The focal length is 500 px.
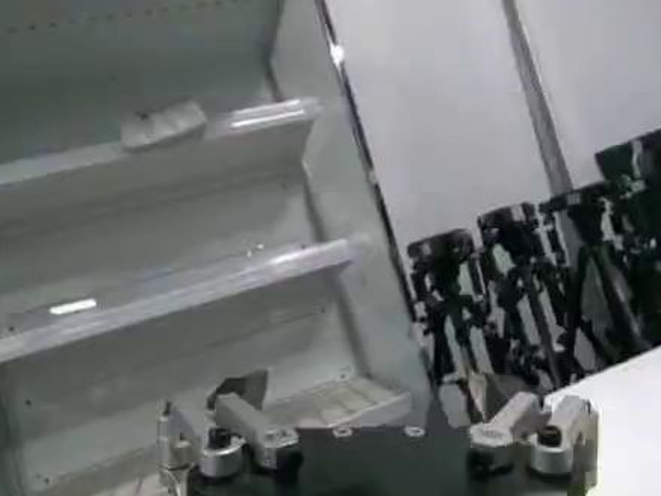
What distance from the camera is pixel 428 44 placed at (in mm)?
1878

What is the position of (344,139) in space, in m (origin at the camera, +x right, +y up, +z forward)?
(0.030, 0.235, 1.094)

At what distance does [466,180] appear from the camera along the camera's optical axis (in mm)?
1851

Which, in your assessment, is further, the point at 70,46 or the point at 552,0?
the point at 552,0

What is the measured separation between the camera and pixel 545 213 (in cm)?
163.1

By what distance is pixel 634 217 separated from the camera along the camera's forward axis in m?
1.592

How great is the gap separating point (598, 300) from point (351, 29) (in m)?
1.246

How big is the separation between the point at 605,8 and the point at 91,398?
8.030 feet

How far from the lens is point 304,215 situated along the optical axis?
59.20 inches

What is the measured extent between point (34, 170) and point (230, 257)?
1.842 ft

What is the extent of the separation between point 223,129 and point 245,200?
38.7cm

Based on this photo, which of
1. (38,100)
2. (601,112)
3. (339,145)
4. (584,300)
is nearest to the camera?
(339,145)

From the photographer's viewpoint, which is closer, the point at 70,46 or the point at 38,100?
the point at 70,46

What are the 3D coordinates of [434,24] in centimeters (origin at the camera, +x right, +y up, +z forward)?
(39.4, 84.2, 189.6)

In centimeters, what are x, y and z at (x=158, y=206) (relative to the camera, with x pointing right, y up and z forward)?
(-48.0, 11.5, 140.0)

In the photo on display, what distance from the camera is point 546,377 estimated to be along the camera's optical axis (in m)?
1.318

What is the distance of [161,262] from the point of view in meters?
1.384

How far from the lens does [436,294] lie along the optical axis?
1.362 metres

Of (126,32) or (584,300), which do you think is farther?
(584,300)

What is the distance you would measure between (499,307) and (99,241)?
110.1 centimetres

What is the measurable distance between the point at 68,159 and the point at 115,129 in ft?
1.339

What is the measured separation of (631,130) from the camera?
209.8 cm

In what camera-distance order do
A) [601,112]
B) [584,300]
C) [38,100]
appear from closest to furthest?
[38,100], [584,300], [601,112]
